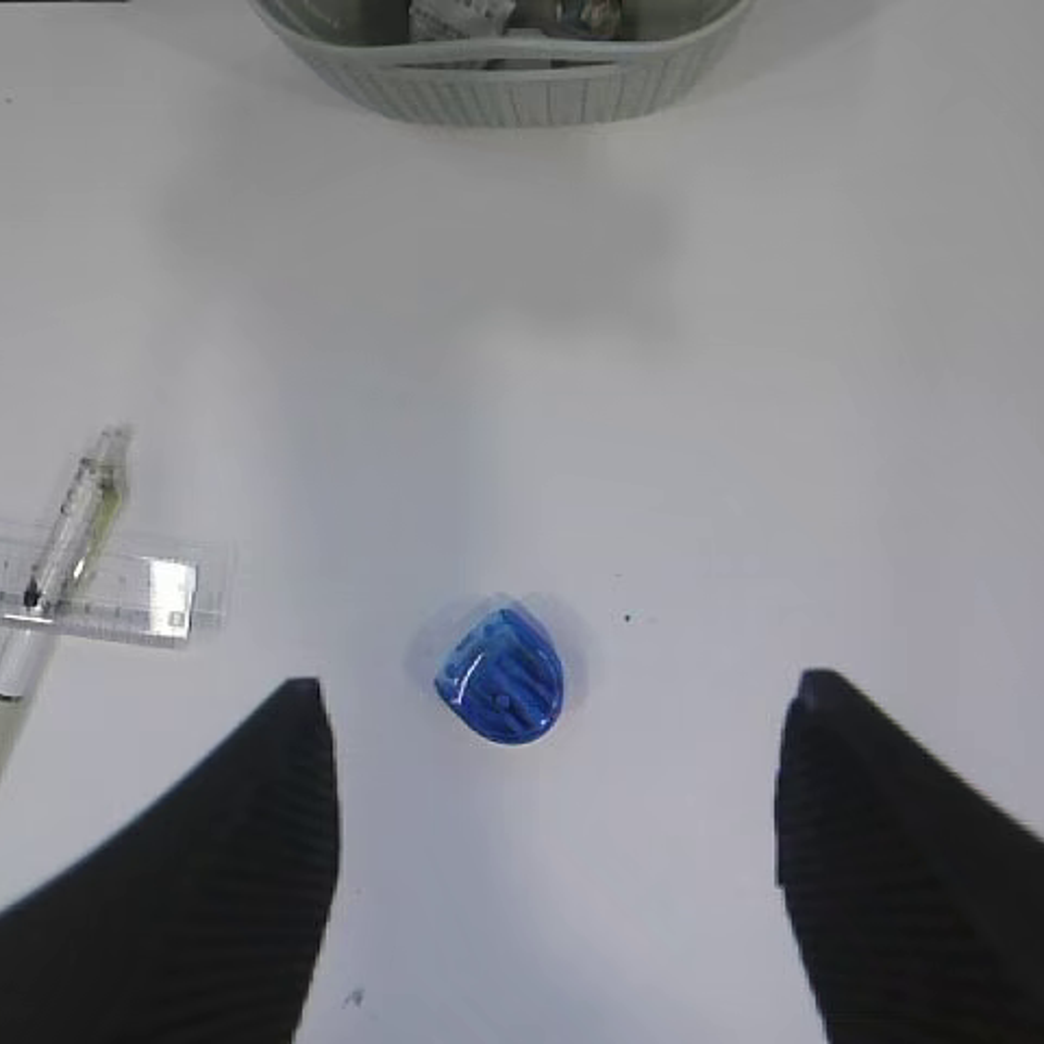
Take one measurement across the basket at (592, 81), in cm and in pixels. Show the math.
True size: about 11.3 cm
Opposite edges: (309, 64), (712, 64)
Size in pixels = 712 - 309 = 403 px
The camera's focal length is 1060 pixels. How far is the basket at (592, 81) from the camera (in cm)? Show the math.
Distance = focal length * true size / size in pixels = 1060 * 11.3 / 403 = 29.7 cm
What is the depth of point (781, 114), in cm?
37.0
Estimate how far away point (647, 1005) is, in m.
0.363
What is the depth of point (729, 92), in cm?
37.0
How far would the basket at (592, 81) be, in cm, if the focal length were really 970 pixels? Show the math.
Distance = focal length * true size / size in pixels = 970 * 11.3 / 403 = 27.2 cm
